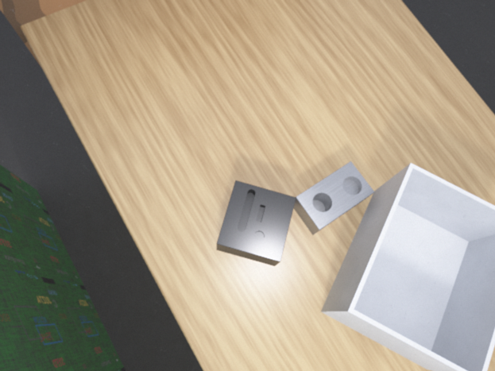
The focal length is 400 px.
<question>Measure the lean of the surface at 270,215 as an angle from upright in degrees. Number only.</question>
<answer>90</answer>
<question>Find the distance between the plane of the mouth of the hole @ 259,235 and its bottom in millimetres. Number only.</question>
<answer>3</answer>
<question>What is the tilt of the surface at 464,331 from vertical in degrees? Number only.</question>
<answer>0</answer>
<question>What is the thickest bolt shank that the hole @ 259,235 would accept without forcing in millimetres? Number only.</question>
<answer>13</answer>
